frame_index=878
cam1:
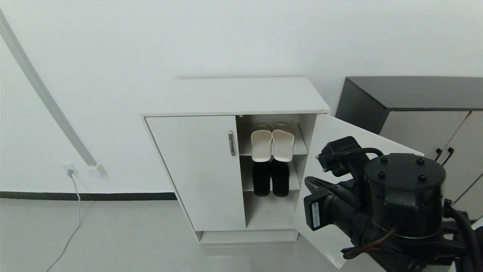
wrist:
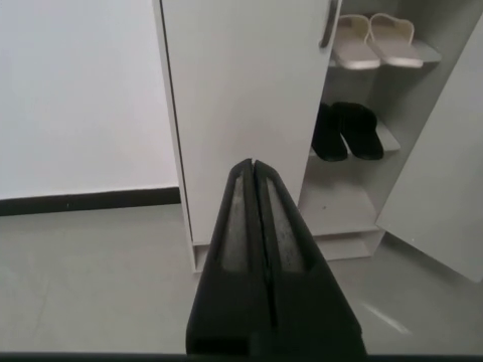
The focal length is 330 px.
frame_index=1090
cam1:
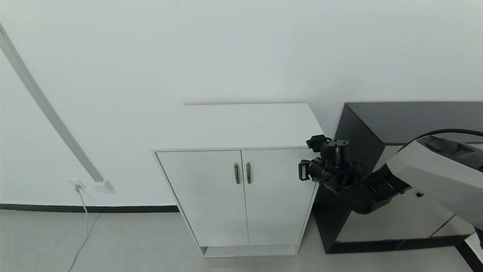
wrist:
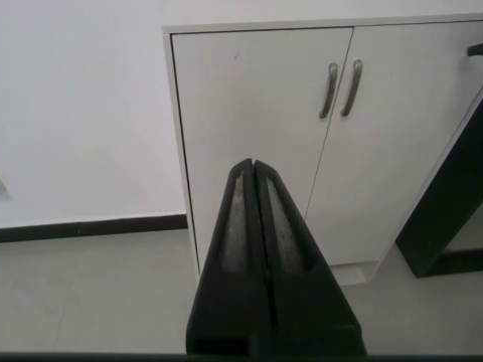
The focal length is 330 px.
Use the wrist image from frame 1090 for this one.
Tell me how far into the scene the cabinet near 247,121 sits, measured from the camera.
Approximately 52.7 cm

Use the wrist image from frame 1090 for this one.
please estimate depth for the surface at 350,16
Approximately 44.4 cm

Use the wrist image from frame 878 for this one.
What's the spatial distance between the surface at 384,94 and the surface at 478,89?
Approximately 26.2 cm

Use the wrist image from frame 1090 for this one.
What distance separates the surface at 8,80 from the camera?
Approximately 70.8 cm

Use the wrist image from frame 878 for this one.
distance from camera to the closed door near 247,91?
Approximately 52.8 cm

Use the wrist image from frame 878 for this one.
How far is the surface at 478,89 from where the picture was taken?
Approximately 57.3 cm

